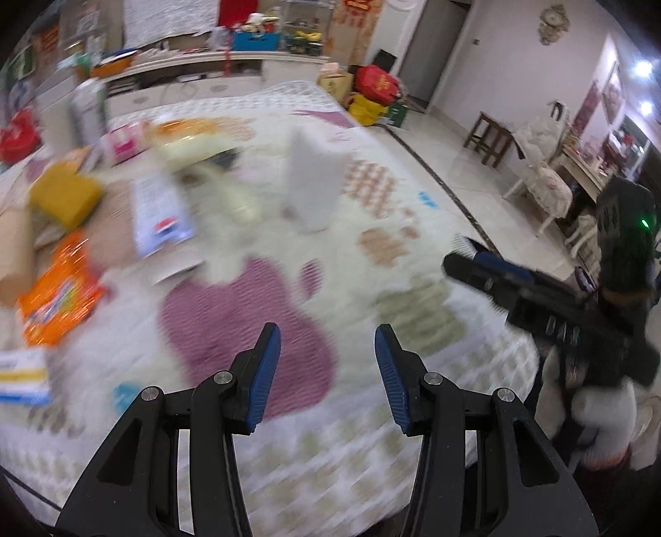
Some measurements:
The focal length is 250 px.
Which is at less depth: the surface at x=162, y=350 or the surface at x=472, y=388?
The surface at x=162, y=350

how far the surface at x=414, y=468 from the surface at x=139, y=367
202 mm

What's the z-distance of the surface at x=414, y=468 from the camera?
130 mm

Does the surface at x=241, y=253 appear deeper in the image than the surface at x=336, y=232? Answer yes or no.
No

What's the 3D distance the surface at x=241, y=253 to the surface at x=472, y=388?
229 mm

